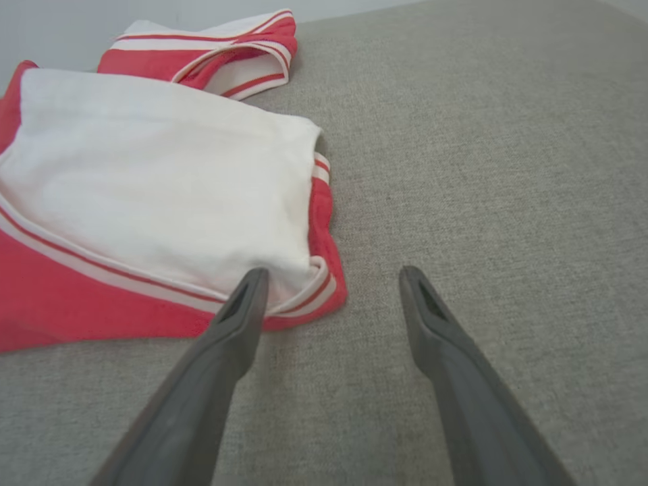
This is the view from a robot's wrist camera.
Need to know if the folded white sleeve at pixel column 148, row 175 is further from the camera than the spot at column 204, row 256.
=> yes
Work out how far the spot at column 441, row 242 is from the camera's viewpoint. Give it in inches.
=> ~5.0 in
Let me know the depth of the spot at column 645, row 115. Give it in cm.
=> ~15.3 cm
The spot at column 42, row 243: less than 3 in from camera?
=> no
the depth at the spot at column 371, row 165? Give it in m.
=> ~0.160 m
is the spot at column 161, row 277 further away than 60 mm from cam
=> yes
